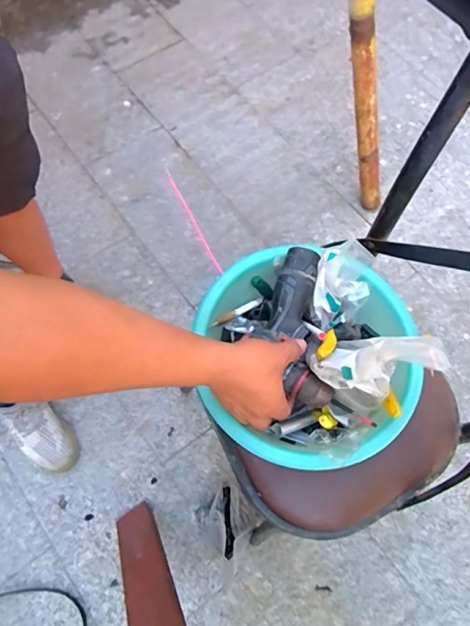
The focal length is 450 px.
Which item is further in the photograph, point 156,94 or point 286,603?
point 156,94

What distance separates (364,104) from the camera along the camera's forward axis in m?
1.136

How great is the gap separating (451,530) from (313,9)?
5.789ft

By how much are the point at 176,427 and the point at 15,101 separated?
2.543ft

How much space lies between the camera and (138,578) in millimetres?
798

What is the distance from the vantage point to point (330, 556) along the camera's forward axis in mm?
1043

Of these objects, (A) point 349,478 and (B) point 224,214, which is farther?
(B) point 224,214

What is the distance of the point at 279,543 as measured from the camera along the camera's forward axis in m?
1.050

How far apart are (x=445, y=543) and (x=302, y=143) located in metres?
1.201

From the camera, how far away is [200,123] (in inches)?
57.37

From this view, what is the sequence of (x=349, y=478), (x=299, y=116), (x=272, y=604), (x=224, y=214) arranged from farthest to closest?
(x=299, y=116) → (x=224, y=214) → (x=272, y=604) → (x=349, y=478)

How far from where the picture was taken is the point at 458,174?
143.2 centimetres

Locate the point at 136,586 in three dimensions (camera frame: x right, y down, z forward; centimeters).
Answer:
(-17.2, 47.8, 77.9)

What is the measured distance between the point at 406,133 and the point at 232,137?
0.576 m

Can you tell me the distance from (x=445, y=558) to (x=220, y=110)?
1423 mm

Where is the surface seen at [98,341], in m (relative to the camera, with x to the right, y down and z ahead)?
(-0.115, 0.024, 0.375)

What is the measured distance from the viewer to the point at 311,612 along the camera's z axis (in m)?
1.001

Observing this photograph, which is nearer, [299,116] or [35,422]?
[35,422]

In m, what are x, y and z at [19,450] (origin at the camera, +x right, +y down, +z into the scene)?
(-0.524, 0.333, 1.083)

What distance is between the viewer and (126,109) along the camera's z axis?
1.481m

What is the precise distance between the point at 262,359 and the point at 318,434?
157 mm

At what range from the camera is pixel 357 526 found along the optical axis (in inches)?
25.98

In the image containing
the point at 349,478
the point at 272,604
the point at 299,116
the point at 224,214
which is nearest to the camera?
the point at 349,478
